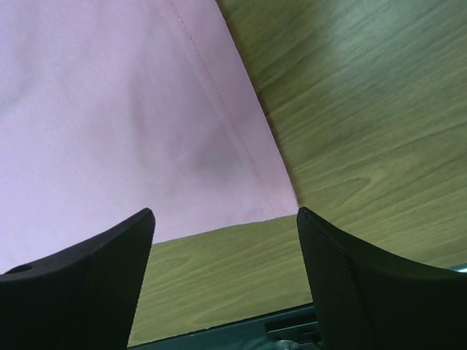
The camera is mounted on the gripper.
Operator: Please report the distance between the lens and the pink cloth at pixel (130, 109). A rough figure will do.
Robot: 16 cm
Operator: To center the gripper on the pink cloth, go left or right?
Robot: left
